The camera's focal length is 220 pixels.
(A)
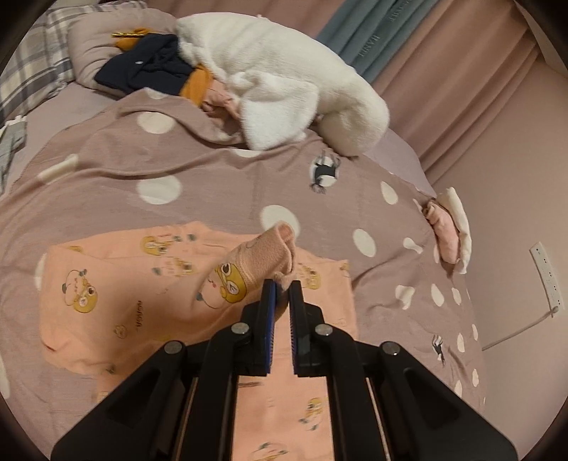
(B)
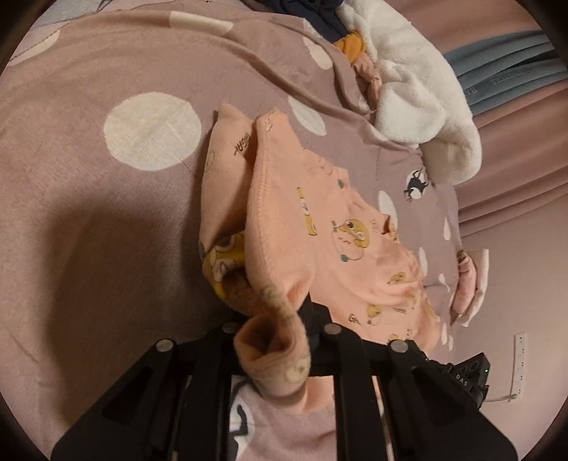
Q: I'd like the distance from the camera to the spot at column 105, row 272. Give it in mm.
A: 73mm.
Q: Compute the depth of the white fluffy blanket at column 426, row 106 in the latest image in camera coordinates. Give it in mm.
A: 331mm.
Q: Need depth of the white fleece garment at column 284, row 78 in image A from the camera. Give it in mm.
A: 326mm.
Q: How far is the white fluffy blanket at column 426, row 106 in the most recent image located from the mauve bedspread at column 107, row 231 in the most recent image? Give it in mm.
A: 530mm.
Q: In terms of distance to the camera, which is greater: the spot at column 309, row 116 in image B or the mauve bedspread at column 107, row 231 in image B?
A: The spot at column 309, row 116 in image B.
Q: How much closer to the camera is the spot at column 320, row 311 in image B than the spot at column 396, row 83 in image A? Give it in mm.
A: 760mm.
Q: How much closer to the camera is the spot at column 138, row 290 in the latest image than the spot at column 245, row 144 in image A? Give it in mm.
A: 289mm.
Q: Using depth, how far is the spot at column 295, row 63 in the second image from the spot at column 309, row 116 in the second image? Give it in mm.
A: 85mm.
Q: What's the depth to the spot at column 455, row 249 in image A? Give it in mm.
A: 544mm.
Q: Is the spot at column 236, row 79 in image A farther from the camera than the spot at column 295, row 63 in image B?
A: Yes.
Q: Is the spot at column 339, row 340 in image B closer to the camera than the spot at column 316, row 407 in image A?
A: Yes.
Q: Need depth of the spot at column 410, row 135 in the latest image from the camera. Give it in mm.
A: 361mm.
